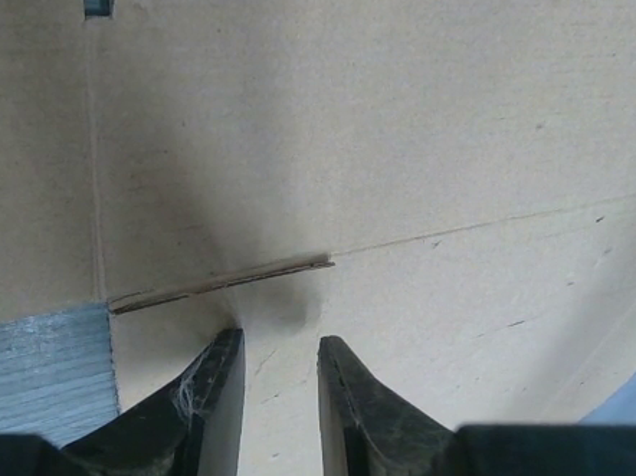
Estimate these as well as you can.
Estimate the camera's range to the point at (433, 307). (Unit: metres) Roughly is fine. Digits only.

0.19

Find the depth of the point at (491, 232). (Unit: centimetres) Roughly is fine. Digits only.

17

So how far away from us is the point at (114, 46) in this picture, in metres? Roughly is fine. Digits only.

0.09

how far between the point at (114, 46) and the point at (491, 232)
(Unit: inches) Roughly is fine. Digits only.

5

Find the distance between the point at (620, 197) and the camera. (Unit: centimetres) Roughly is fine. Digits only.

20

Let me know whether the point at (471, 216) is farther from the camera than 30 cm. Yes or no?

No

